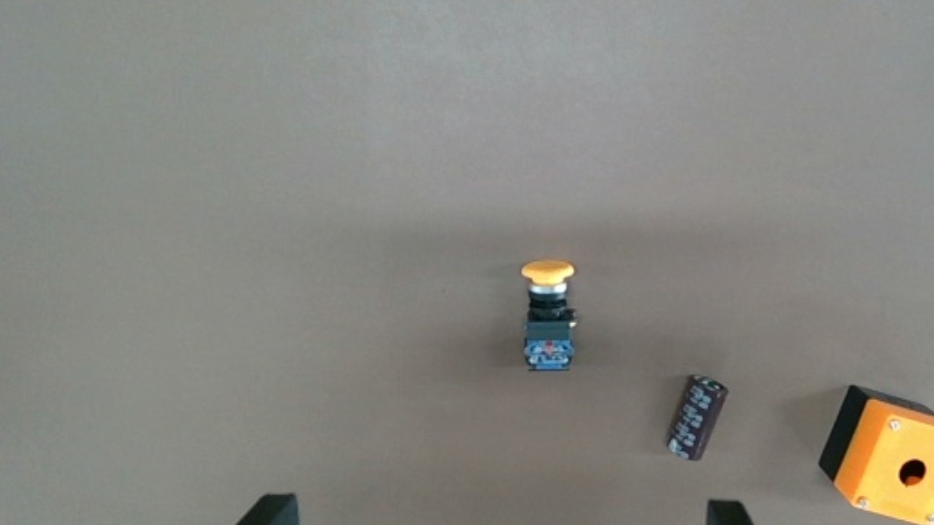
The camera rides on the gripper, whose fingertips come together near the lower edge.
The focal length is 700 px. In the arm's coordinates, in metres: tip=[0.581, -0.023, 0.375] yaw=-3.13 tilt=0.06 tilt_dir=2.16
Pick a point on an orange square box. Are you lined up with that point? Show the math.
Orange square box: at (895, 456)
Spot straight below the gripper: (520, 263)
Error right in the picture ≈ 0.275 m
Error up in the picture ≈ -0.142 m
Picture right, in the arm's axes = (cos(yaw), sin(yaw)) = (cos(-3.13), sin(-3.13)) = (-1.000, -0.012)
Picture up, in the arm's axes = (-sin(yaw), cos(yaw)) = (0.012, -1.000)
Move = error right × picture right + error up × picture up = 0.275 × (-1.000, -0.012) + (-0.142) × (0.012, -1.000) = (-0.277, 0.139) m
Target = tip + move = (0.581, -0.023) + (-0.277, 0.139) = (0.304, 0.116) m
Distance to move = √((-0.277)² + 0.139²) = 0.310 m
Lined up (within 0.02 m)? 0.310 ≥ 0.02, so no
